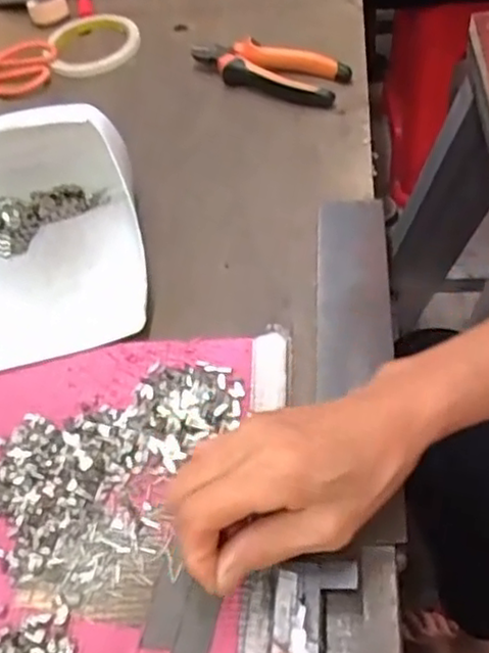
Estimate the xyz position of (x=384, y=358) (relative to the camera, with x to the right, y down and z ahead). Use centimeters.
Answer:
(8.9, 1.9, 43.3)

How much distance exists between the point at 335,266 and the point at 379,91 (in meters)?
1.345

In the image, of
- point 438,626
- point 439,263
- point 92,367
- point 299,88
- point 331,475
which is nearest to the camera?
point 331,475

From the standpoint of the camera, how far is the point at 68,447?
0.420 metres

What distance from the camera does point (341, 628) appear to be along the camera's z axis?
14.05 inches

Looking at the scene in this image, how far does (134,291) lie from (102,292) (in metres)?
0.026

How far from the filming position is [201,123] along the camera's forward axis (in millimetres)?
598

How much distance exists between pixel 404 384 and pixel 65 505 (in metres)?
0.199

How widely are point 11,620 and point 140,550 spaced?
69 mm

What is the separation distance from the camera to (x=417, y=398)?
34.0 centimetres

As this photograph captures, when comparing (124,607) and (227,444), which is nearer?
(227,444)

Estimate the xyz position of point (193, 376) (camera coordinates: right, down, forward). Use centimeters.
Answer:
(-3.0, 3.0, 43.0)

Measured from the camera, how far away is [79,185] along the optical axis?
549 millimetres

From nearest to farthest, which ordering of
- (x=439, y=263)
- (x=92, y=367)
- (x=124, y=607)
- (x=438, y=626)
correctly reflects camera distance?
(x=124, y=607) → (x=92, y=367) → (x=438, y=626) → (x=439, y=263)

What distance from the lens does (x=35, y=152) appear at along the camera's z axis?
534mm

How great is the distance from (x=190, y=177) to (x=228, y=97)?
0.335 feet

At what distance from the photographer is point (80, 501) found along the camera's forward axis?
402 mm

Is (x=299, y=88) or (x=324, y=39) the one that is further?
(x=324, y=39)

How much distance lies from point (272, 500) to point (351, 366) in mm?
138

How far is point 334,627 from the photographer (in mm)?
358

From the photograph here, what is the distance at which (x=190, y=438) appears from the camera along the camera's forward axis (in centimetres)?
41.0

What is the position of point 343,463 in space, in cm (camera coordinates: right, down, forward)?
(4.6, 6.1, 31.9)

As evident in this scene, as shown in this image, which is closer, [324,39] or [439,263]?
[324,39]
